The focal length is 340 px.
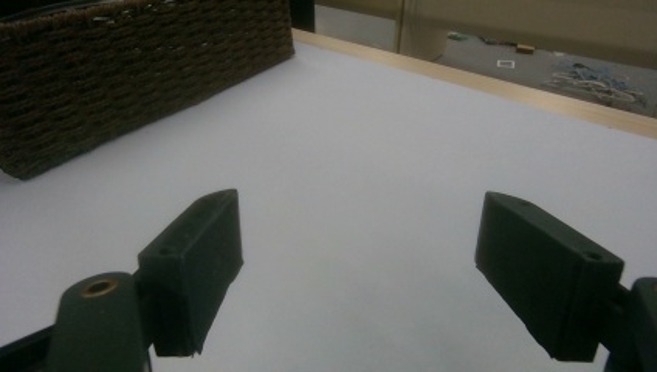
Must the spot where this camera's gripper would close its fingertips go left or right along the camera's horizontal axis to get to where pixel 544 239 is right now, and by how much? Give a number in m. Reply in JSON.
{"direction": "right", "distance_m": 0.040}

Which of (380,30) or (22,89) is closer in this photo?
(22,89)

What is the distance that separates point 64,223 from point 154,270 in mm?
263

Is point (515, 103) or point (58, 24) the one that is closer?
point (58, 24)

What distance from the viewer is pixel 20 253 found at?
0.244m

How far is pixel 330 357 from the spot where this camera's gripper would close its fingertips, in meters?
0.110

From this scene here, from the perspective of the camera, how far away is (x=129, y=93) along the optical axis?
1.130ft

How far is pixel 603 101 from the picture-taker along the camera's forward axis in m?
1.513

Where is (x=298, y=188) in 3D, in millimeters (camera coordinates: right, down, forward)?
(-24, 1, 286)

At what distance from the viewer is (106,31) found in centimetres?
30.9

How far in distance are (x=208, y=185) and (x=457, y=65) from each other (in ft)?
6.365

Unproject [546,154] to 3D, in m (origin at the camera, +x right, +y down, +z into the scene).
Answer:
(0.201, -0.031, 0.307)

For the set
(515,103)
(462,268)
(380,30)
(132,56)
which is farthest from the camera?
(380,30)

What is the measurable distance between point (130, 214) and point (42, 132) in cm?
12.7

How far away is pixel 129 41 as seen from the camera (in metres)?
0.326

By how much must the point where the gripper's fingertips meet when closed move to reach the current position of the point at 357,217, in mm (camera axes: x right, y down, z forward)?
(14, 15, 146)

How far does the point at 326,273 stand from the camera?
0.223 meters

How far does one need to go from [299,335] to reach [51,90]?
11.94 inches

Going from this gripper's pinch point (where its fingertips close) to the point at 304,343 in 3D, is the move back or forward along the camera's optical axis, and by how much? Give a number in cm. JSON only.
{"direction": "forward", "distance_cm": 7.7}

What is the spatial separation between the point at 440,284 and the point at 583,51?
56.08 inches

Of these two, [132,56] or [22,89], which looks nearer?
[22,89]

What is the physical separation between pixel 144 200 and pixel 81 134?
115mm

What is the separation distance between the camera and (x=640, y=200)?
0.258 m

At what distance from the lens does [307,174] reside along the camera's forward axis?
300 mm

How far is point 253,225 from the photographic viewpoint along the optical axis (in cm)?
25.7

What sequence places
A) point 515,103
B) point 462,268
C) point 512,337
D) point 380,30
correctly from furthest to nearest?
point 380,30, point 515,103, point 462,268, point 512,337

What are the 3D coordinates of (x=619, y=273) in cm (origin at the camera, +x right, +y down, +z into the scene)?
(5.7, 1.7, 6.6)
